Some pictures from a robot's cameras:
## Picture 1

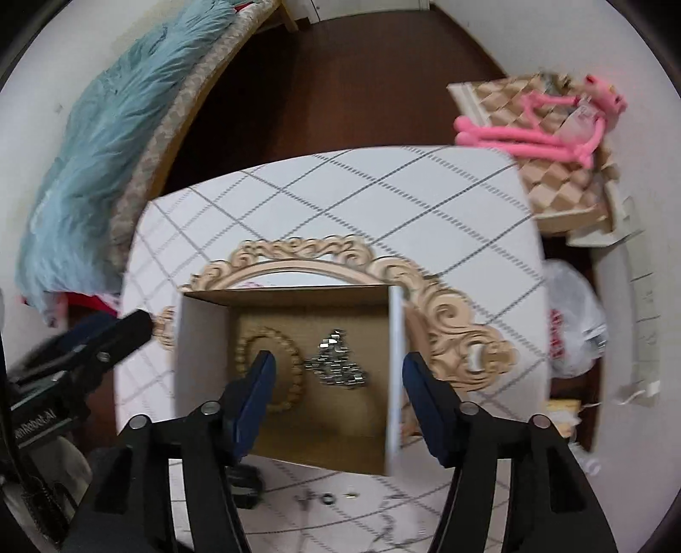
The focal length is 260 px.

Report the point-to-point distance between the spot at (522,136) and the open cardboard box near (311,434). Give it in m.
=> 0.688
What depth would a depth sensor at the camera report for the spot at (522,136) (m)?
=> 0.415
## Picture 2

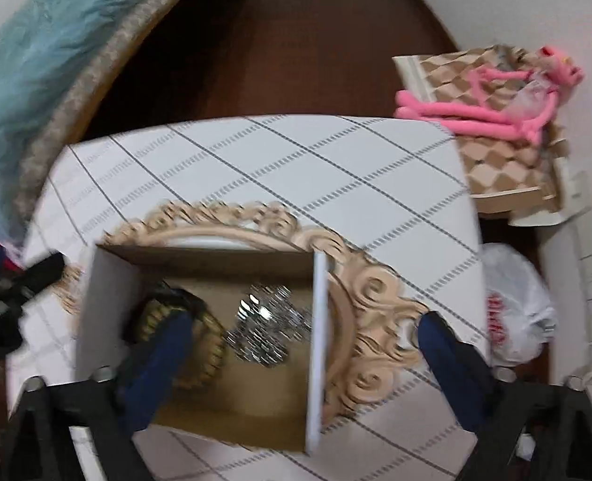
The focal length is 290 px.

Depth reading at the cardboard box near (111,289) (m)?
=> 0.203
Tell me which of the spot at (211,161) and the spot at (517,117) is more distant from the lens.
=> spot at (517,117)
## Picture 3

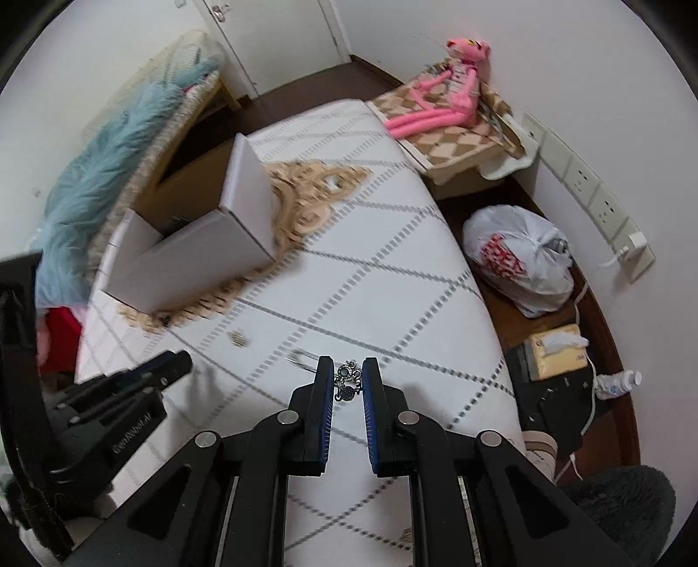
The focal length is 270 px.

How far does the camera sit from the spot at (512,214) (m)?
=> 0.511
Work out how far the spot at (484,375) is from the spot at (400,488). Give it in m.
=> 0.083
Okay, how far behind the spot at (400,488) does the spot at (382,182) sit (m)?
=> 0.104
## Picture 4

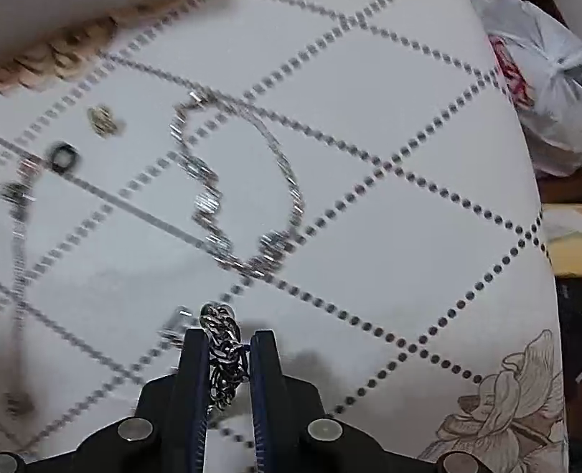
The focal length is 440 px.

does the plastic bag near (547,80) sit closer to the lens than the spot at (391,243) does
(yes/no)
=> no
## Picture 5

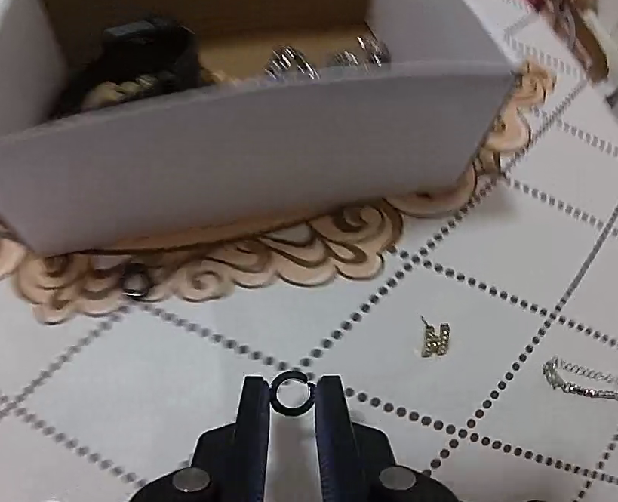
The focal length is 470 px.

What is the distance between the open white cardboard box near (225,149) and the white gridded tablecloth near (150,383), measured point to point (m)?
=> 0.082
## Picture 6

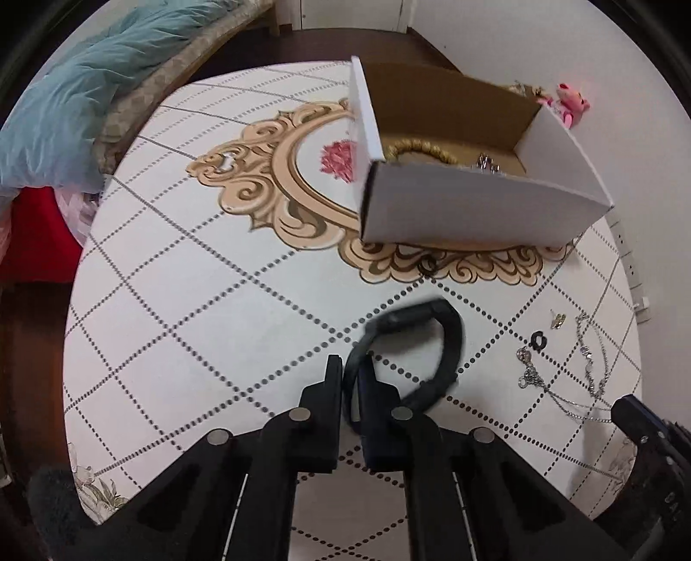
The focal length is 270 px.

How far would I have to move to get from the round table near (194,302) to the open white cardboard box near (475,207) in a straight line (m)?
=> 0.170
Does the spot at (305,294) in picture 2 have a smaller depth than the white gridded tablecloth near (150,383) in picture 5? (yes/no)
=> no
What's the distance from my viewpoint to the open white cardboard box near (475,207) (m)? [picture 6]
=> 0.124
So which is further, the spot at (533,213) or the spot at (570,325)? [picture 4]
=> spot at (570,325)
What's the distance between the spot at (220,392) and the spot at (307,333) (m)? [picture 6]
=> 0.061
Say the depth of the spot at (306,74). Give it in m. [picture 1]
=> 0.994
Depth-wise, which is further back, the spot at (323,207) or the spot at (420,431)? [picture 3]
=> spot at (323,207)
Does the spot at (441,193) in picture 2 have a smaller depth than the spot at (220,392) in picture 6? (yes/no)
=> no
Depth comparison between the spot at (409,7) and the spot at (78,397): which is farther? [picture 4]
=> spot at (409,7)
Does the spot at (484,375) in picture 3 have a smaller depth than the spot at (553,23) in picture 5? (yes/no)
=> yes
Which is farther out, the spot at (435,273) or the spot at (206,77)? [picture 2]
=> spot at (206,77)
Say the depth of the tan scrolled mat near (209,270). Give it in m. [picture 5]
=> 0.167
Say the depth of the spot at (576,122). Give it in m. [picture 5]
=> 0.222
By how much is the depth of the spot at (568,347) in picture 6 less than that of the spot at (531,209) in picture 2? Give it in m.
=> 0.314
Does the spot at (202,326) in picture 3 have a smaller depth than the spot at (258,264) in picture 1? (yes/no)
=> yes
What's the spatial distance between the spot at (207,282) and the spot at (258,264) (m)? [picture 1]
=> 0.072
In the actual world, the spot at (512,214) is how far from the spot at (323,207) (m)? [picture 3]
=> 0.498
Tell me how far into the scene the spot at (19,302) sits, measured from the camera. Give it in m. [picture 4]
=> 0.158
